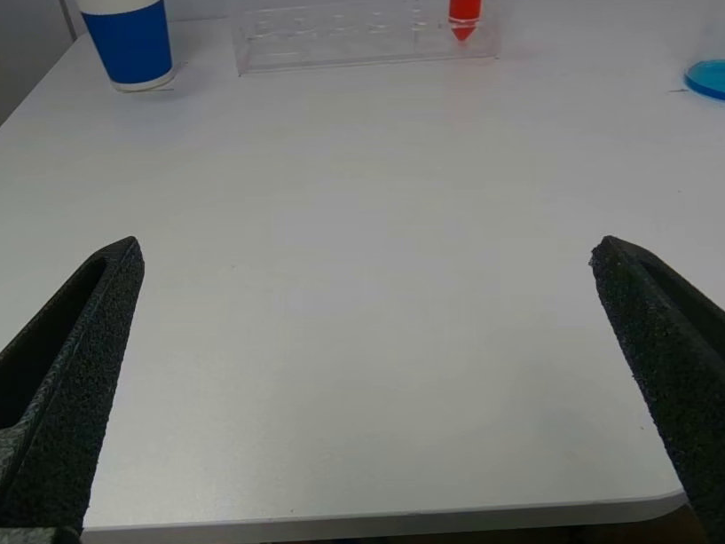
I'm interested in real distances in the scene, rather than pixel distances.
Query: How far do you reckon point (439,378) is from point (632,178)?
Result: About 21.2 centimetres.
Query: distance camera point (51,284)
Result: Roughly 31.5 centimetres from the viewpoint.
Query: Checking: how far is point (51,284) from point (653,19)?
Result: Best guess: 61.3 centimetres.
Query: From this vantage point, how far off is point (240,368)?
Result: Estimated at 26.8 centimetres.
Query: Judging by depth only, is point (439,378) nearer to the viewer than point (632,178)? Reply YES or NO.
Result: YES
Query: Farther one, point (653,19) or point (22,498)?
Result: I think point (653,19).
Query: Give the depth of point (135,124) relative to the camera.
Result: Maybe 46.2 centimetres.
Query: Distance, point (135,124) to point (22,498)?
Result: Somewhere around 44.6 centimetres.
